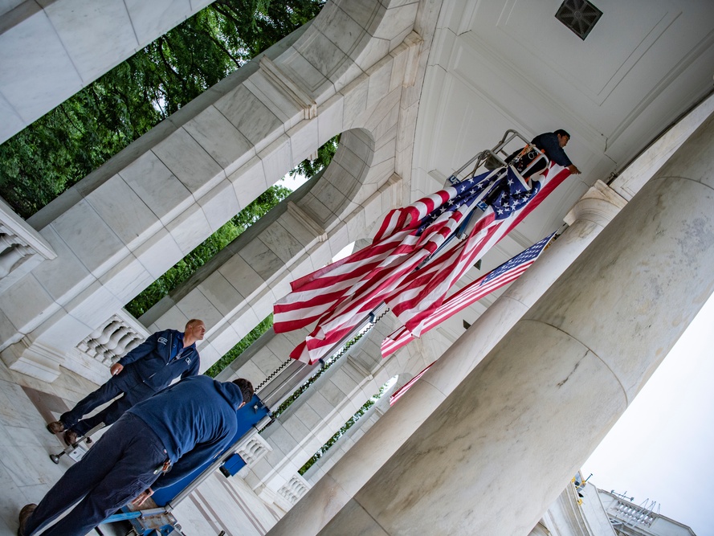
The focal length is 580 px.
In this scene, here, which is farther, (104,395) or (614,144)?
(614,144)

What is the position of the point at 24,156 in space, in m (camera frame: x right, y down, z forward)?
(-6.85, -2.30, 11.95)

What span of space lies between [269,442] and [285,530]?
430 inches

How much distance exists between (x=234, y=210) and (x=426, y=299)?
13.8ft

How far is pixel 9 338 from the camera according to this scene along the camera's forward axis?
7.34 metres

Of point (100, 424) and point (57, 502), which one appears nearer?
point (57, 502)

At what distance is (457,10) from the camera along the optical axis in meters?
10.00

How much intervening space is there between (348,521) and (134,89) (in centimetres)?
1270

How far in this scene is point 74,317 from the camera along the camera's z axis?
7874mm

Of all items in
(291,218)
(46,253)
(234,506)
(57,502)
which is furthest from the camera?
(291,218)

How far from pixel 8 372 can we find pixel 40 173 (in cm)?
722

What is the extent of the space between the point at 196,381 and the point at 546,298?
274cm

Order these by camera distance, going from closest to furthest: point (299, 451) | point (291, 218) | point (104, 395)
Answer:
point (104, 395), point (291, 218), point (299, 451)

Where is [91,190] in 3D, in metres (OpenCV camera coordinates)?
(-3.88, -1.12, 8.44)

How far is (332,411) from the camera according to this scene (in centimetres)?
1735

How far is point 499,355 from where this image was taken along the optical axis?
3.84 meters

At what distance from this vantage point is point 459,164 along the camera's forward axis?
41.7 ft

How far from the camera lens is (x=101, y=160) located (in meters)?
14.6

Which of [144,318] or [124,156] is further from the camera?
[144,318]

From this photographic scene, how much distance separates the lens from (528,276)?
815cm

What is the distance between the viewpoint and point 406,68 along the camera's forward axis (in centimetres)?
1098

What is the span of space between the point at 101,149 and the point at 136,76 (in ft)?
7.65

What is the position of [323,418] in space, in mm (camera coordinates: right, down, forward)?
(-1003, 4484, 17199)
